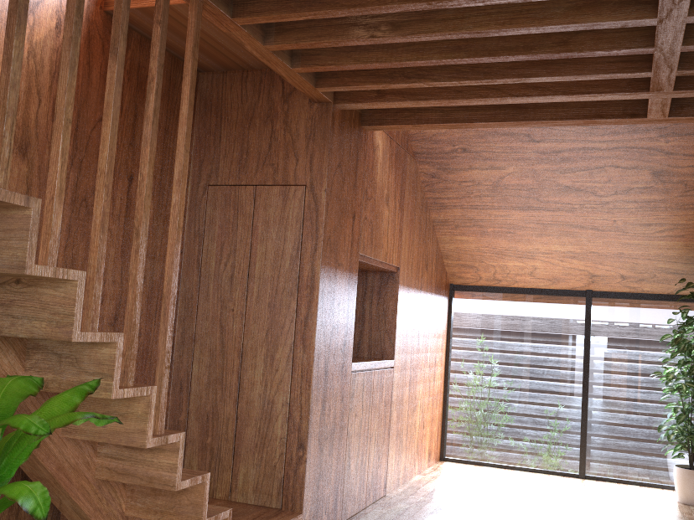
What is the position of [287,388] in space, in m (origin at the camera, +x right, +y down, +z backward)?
(-0.31, 0.66, -3.84)

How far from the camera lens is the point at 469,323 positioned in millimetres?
6577

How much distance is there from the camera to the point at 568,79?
3.30 meters

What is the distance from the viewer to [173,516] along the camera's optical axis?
2889 millimetres

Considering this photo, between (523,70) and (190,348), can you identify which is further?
(190,348)

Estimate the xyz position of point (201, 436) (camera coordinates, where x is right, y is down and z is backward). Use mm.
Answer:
(-773, 941, -3978)

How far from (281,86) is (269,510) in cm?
222

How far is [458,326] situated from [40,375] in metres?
4.64

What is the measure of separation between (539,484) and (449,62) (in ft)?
12.4

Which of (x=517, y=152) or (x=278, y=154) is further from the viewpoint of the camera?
(x=517, y=152)

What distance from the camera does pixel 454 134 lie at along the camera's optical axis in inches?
203

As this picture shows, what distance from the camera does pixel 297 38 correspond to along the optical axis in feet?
10.3

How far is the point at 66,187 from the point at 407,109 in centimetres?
193

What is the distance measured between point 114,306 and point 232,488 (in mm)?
1135

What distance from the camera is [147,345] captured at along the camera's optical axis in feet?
12.7

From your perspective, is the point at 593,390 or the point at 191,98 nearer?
the point at 191,98

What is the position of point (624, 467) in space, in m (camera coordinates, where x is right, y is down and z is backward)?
(2.26, 1.69, -6.01)

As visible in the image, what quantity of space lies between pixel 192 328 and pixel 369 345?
1522 mm

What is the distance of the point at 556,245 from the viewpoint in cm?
586

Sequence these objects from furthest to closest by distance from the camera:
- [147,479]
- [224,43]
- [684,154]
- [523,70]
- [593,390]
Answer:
[593,390] > [684,154] > [224,43] > [523,70] > [147,479]

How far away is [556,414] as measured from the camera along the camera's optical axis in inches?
246

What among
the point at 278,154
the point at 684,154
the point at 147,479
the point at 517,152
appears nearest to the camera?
the point at 147,479

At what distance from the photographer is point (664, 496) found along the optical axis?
556 centimetres
